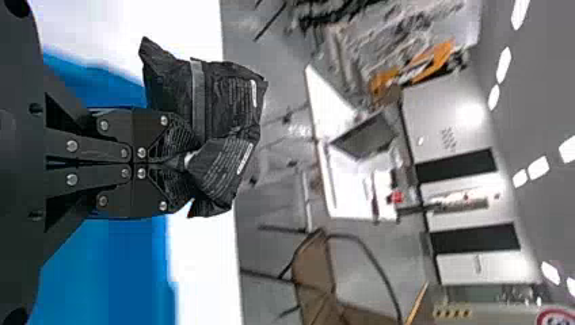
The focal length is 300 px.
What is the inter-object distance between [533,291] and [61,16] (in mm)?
8949

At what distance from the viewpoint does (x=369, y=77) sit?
6.147 meters

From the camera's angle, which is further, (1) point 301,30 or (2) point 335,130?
(1) point 301,30

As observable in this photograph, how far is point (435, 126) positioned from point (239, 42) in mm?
6809

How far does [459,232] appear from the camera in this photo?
23.993 feet

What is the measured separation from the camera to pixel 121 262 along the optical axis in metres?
0.293

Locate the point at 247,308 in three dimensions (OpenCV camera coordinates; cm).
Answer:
(-24.5, 81.9, 163.0)

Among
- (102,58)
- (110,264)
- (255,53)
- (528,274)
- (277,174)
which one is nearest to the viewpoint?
(110,264)

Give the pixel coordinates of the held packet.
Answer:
(227, 98)

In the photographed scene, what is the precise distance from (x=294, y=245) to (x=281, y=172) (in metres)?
1.069

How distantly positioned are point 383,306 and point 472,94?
593.0 centimetres

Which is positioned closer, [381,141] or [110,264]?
[110,264]

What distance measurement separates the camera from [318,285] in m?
1.416

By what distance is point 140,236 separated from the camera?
0.289 meters

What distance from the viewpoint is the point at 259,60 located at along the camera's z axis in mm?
2369

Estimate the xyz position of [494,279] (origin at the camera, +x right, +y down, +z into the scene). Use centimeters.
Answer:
(477.4, 279.5, 686.8)

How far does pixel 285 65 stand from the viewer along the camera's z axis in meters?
2.774

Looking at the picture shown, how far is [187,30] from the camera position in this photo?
0.502 m
